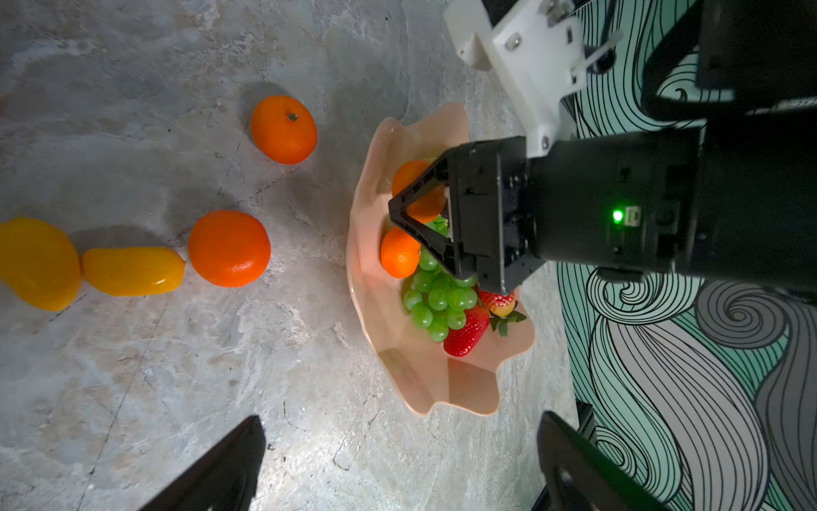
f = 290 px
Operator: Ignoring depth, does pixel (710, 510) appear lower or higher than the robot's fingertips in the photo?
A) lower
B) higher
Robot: A)
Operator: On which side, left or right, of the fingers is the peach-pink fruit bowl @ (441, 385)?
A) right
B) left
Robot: A)
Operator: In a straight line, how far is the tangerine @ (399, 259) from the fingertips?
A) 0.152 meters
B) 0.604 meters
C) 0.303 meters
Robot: A)
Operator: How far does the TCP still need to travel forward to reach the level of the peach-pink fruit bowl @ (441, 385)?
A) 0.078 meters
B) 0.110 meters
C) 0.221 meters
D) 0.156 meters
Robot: B)
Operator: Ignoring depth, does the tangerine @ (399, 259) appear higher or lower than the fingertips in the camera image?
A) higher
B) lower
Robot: A)
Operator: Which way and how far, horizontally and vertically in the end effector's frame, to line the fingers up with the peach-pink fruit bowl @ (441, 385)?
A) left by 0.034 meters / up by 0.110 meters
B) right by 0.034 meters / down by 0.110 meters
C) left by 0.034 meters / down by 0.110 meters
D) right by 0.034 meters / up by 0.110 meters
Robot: B)
